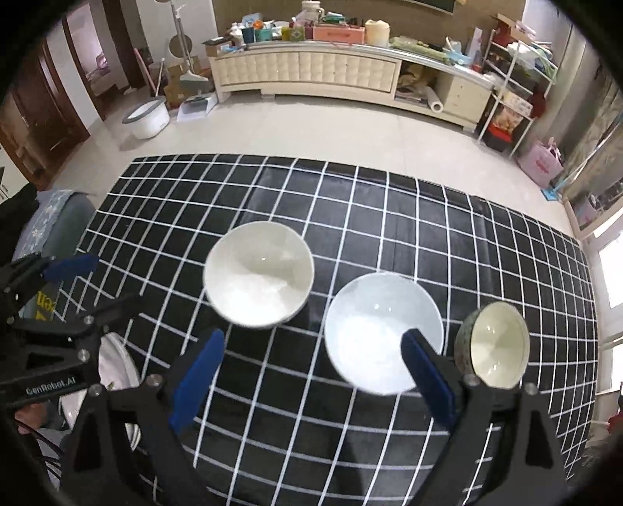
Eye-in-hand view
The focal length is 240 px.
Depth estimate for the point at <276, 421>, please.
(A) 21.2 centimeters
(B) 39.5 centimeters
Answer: (A)
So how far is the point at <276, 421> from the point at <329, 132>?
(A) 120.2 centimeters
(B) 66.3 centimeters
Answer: (A)
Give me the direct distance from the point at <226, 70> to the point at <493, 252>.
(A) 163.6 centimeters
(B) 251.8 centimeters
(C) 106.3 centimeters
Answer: (A)
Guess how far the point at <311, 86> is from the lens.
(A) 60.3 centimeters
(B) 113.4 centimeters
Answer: (B)
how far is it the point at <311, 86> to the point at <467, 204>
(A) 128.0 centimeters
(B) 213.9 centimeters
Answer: (A)
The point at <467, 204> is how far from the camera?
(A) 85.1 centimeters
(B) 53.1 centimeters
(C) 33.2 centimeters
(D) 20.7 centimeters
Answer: (C)
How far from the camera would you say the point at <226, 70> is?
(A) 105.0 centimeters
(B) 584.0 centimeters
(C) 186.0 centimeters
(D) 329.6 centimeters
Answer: (A)
